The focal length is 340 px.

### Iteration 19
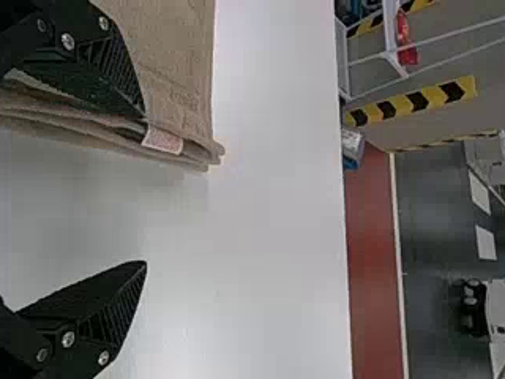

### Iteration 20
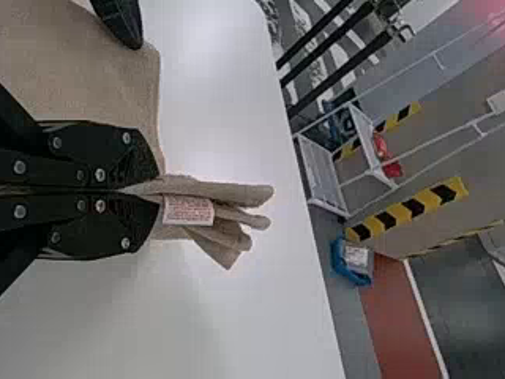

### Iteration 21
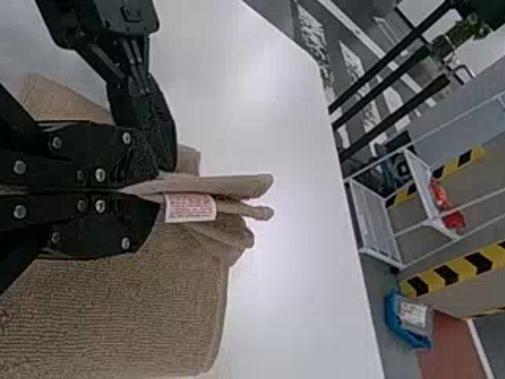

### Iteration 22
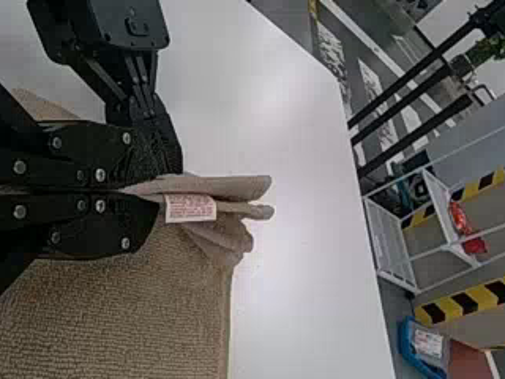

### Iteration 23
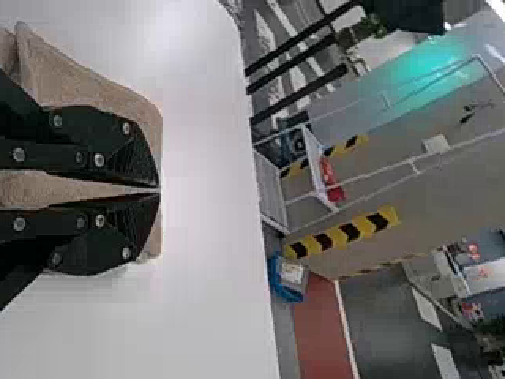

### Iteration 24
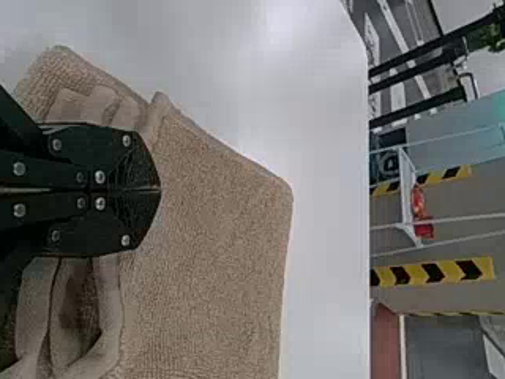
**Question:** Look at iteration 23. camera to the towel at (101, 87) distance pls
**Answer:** Depth: 14.9 in.

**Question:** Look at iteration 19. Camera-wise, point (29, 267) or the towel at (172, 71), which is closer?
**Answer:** Point (29, 267) is the nearer one.

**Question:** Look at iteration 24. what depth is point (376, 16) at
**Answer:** 177.4 in, roughly.

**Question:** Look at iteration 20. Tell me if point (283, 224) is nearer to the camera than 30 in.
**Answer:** yes

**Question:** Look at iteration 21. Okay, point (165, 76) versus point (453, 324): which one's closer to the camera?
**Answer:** That's point (165, 76).

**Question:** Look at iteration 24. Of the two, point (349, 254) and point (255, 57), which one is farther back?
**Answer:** Point (349, 254) is more distant.

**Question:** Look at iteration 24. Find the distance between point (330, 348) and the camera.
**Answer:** It's about 15.2 in away.

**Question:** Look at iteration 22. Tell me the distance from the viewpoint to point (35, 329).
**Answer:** 8.3 in or so.

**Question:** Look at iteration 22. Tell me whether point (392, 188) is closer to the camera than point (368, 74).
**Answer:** yes

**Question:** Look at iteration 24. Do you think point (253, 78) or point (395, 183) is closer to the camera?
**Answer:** Should be point (253, 78).

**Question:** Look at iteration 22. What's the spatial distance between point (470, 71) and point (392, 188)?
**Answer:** ~366.7 in

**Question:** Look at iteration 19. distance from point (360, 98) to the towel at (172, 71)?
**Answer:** About 83.8 in.

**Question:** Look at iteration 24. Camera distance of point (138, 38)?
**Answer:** Its depth is about 11.1 in.

